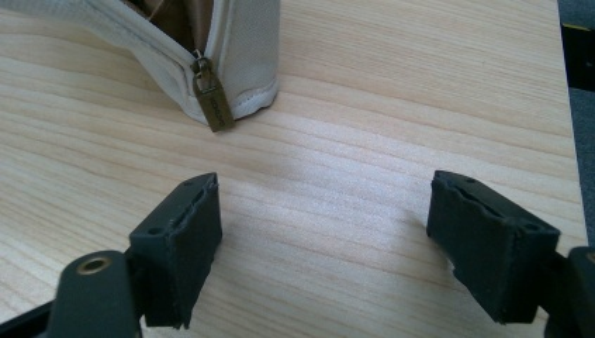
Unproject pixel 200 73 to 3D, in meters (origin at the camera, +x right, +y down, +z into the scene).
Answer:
(-0.031, -0.031, 0.098)

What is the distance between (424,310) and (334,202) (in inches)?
1.78

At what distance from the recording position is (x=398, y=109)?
0.134m

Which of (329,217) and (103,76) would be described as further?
(103,76)

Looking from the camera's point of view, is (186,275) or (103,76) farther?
(103,76)

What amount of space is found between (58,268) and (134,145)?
0.051 metres

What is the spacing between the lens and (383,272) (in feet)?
0.331

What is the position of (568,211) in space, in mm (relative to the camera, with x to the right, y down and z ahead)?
(99, 16, 111)

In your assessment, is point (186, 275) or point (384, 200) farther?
point (384, 200)

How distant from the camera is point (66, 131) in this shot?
5.06 inches

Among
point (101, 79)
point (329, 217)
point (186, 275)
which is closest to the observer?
point (186, 275)

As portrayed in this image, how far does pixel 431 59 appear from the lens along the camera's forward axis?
14.9cm

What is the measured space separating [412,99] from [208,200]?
102mm

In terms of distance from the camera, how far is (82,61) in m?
0.150

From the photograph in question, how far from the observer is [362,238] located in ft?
0.349

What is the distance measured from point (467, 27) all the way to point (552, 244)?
142 mm

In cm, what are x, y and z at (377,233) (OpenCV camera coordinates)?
(2.8, 2.2, 10.7)

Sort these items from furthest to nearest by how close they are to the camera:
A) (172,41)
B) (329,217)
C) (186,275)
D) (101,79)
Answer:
(101,79) → (329,217) → (172,41) → (186,275)

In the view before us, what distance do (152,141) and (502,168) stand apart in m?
0.141

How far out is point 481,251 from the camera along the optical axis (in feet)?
0.224

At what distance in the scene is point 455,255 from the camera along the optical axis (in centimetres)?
7.8

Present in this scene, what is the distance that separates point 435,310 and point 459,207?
1.58 inches

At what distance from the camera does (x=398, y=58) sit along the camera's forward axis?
0.491 ft
